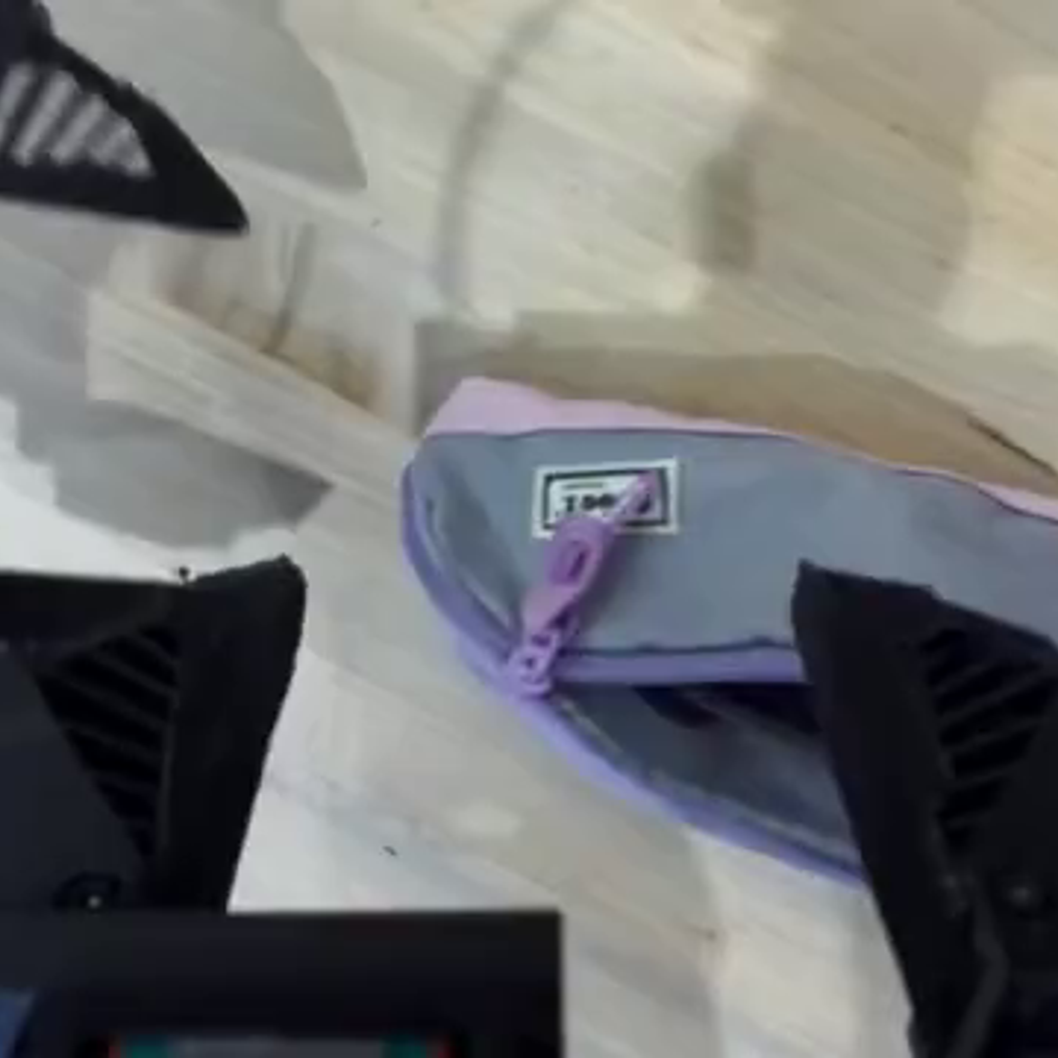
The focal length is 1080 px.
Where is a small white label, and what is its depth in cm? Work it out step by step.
Position in the image: (580, 489)
Edge pixels: (535, 499), (676, 496)
Size in the image = sqrt((676 - 535)^2 + (499 - 496)^2) = 141 px
True size: about 3.8 cm
Depth = focal length * true size / size in the image = 1080 * 3.8 / 141 = 29.1 cm
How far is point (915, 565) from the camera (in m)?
0.277
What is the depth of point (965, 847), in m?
0.114
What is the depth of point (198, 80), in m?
0.317
